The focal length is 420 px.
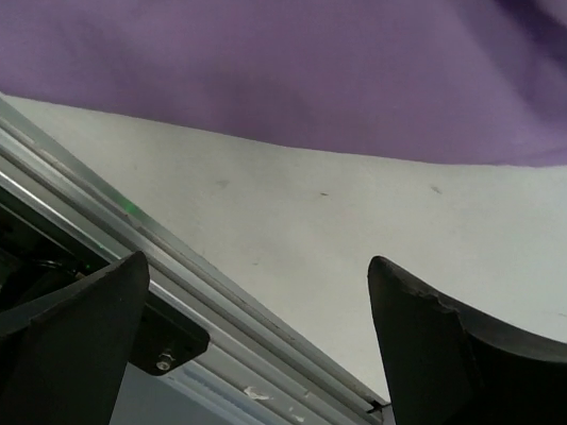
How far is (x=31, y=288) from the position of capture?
0.755 feet

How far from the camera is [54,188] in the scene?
0.235 metres

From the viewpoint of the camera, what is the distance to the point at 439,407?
85mm

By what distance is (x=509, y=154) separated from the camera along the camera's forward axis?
190 millimetres

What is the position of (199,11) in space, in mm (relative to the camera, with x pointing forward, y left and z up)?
(166, 34, 81)

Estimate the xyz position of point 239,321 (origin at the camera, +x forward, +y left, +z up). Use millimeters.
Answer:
(295, 31, -77)

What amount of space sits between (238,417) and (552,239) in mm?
286

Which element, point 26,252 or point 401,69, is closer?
point 401,69

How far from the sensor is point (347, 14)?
0.529ft

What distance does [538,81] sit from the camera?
0.170m

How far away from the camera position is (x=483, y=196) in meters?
0.205

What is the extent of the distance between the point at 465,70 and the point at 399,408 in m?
0.132

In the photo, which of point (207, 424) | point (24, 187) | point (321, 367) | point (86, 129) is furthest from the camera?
point (207, 424)

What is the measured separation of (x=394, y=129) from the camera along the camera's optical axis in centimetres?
18.8

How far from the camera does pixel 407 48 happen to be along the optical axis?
0.167m

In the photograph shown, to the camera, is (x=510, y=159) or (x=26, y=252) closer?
(x=510, y=159)

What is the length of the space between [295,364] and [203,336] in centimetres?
7.5

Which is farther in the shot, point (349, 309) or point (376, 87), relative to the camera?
point (349, 309)

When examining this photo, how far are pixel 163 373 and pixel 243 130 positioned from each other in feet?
0.746

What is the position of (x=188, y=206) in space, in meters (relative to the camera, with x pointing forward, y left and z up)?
(0.227, 0.052, 0.003)

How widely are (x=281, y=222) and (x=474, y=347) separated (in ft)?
0.524

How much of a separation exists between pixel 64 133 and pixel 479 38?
0.195 meters

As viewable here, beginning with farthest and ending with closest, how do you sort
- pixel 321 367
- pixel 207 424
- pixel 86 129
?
1. pixel 207 424
2. pixel 321 367
3. pixel 86 129
